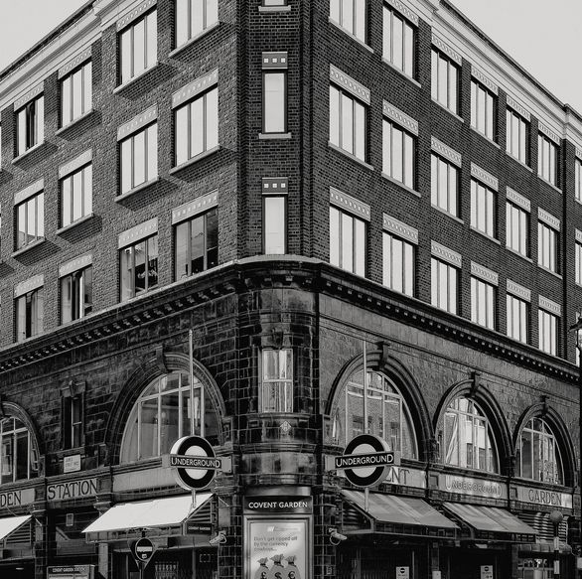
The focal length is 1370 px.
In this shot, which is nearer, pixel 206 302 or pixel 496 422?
pixel 206 302

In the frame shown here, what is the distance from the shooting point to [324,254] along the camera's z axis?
93.9 feet

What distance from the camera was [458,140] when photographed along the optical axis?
32670 millimetres

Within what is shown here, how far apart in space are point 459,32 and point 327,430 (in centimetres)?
972

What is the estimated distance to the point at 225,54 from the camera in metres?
28.0

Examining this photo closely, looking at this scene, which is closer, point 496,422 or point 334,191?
point 334,191

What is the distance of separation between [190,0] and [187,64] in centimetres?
134

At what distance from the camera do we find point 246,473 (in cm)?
2757

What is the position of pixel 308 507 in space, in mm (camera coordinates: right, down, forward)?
(346, 4335, 27617)

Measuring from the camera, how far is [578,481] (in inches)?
1385

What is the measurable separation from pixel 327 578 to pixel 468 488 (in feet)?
22.1

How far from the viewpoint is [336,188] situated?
29.1 m

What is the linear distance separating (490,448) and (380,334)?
576cm

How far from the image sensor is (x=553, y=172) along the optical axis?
1337 inches

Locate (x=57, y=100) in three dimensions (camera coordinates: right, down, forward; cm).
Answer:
(-542, -437, 3164)

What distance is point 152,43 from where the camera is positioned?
97.5ft

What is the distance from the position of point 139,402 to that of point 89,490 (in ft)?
8.18

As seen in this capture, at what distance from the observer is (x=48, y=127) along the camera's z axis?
3196cm

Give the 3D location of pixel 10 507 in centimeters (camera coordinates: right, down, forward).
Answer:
(-671, 522, 3328)

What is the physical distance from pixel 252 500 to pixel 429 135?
972 cm
